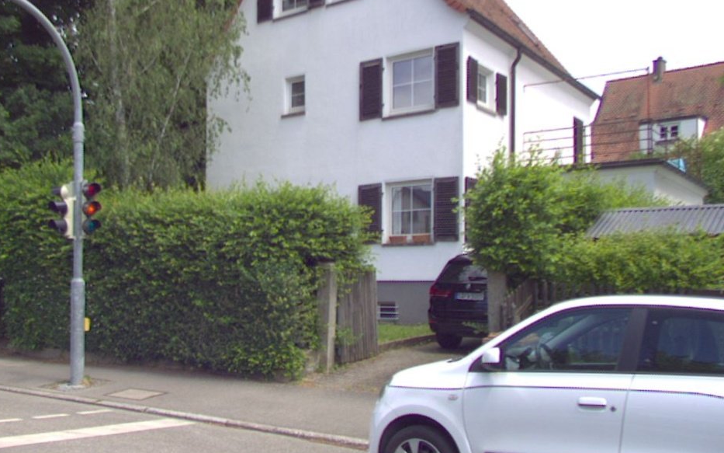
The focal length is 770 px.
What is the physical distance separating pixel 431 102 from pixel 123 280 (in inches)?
317

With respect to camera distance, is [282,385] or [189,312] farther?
[189,312]

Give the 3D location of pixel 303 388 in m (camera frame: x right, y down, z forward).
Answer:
(-0.86, 2.27, 11.09)

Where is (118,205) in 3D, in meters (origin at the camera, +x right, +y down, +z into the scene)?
(-4.99, -0.44, 15.35)

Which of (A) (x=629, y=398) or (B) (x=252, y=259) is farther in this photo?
(B) (x=252, y=259)

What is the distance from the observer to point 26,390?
11429 mm

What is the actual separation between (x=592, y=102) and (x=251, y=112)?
10.8 metres

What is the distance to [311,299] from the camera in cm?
1207

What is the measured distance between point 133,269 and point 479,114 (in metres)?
8.71

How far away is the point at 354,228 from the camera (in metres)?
12.8

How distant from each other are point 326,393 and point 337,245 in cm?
272

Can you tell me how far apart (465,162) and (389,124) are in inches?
79.5

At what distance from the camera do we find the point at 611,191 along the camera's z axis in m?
12.3

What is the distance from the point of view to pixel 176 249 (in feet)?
40.5

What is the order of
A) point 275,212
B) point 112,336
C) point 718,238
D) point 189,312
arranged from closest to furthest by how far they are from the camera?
point 718,238
point 275,212
point 189,312
point 112,336

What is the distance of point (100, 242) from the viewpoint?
13348 millimetres

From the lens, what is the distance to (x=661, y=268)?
32.1 ft

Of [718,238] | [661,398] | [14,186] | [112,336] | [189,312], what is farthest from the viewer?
[14,186]

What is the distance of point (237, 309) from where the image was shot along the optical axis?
11754 mm

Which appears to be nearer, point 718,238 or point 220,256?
point 718,238

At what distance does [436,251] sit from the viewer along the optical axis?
1733cm

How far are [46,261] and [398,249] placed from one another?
25.3 ft

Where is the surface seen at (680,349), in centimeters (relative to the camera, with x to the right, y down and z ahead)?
(231, 89, 617)
